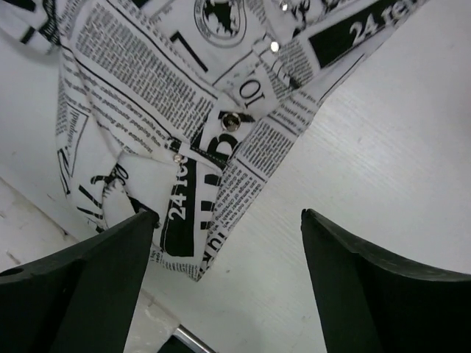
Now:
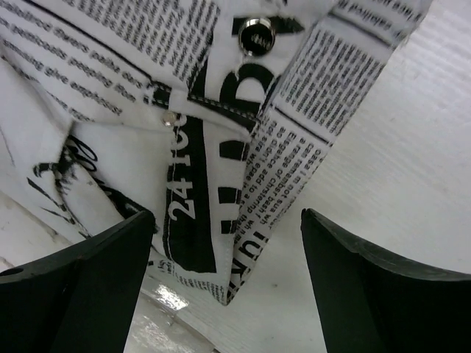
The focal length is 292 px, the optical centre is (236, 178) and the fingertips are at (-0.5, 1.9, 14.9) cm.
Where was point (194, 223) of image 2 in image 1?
[184, 222]
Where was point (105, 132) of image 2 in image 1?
[138, 161]
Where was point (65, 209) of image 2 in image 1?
[101, 208]
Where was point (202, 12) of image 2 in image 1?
[203, 105]
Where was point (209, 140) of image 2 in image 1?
[199, 173]
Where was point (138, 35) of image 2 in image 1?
[168, 112]
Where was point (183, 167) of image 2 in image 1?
[182, 187]
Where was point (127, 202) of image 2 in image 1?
[141, 207]
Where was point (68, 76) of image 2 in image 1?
[128, 129]
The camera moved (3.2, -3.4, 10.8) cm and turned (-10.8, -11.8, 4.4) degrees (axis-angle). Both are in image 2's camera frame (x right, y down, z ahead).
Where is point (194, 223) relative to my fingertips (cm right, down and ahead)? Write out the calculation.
Same point in image 1: (184, 222)
Lens distortion: small
With the camera's turn undone = (184, 222) rotated by (10.8, 11.8, -4.4) degrees = (246, 168)
Disparity in y = 168 - 223 = -55 px
Pixels from centre = 168 - 178 = -10 px
Depth = (focal length · move down - pixels from centre · move ahead) / disparity = (292 · (-3.4) - (-10) · 10.8) / (-55) = (-992.8 - (-108)) / (-55) = -884.8 / (-55) = 16.1 cm
Right of the camera = (x - centre x) · depth / focal length = (194 - 236) · 16.1 / 292 = -2.3 cm
Down from the camera = (y - centre y) · depth / focal length = (223 - 178) · 16.1 / 292 = 2.5 cm
Offset = (right, down, depth) - fingertips = (-2.3, 2.5, 16.1) - (-0.5, 1.9, 14.9) = (-1.8, 0.6, 1.2) cm
Would the fingertips close on that exact spot? maybe
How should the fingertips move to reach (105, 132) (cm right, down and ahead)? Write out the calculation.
Same point in image 1: (138, 161)
Lens distortion: small
With the camera's turn undone = (138, 161) rotated by (10.8, 11.8, -4.4) degrees = (197, 112)
Disparity in x = 197 - 105 = 92 px
Pixels from centre = 197 - 236 = -39 px
Depth = (focal length · move right - pixels from centre · move ahead) / disparity = (292 · 3.2 - (-39) · 10.8) / 92 = (934.4 - (-421.2)) / 92 = 1355.6 / 92 = 14.7 cm
Right of the camera = (x - centre x) · depth / focal length = (105 - 236) · 14.7 / 292 = -6.6 cm
Down from the camera = (y - centre y) · depth / focal length = (132 - 178) · 14.7 / 292 = -2.3 cm
Offset = (right, down, depth) - fingertips = (-6.6, -2.3, 14.7) - (-0.5, 1.9, 14.9) = (-6.1, -4.2, -0.2) cm
Would the fingertips close on that exact spot? no
